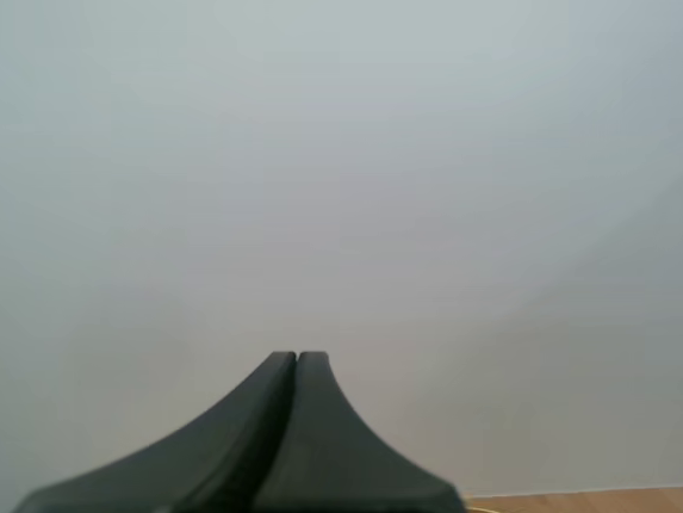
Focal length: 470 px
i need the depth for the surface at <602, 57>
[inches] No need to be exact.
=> Roughly 17 inches
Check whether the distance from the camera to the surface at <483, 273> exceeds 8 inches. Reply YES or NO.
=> YES
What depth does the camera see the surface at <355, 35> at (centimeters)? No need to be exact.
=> Roughly 43 centimeters
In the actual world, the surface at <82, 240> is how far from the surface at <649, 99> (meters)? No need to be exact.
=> Roughly 0.59 meters
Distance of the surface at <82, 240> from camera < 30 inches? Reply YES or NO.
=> YES
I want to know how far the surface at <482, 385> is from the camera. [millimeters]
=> Roughly 498 millimeters
